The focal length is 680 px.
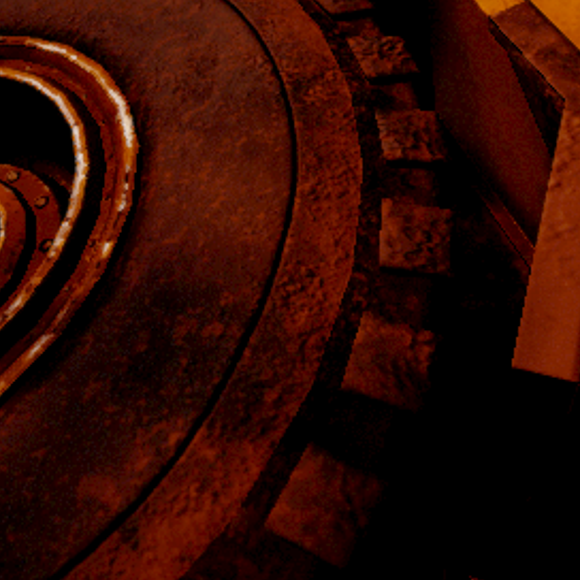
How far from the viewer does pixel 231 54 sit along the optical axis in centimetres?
117

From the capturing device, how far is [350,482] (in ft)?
2.71

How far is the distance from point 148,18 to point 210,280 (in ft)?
2.06

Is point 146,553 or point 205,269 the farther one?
point 205,269

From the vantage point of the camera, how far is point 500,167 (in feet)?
5.95

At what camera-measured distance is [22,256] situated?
1235mm

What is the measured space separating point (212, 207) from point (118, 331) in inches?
8.9

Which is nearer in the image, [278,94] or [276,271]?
[276,271]

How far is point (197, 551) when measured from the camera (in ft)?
2.65

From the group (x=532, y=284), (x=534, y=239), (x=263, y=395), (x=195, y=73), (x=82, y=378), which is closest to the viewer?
(x=263, y=395)

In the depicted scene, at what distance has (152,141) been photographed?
1.13 metres

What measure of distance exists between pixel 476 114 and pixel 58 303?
4.10 ft

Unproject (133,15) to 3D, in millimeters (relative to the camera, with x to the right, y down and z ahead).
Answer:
(-309, -542, 1291)

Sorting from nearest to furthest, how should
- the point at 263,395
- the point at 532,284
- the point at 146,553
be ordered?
the point at 146,553 → the point at 263,395 → the point at 532,284

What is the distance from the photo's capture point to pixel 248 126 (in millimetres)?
1077

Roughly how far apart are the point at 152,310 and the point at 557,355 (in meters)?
0.58

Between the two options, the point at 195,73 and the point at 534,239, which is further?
the point at 534,239

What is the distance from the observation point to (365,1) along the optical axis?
125cm

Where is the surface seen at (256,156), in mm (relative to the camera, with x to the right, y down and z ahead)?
(-52, -211, 1042)

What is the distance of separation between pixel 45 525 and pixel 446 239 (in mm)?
635

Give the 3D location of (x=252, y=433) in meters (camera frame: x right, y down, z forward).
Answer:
(-0.05, 0.17, 0.85)

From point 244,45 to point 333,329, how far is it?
575mm

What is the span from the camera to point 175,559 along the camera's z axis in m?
0.81
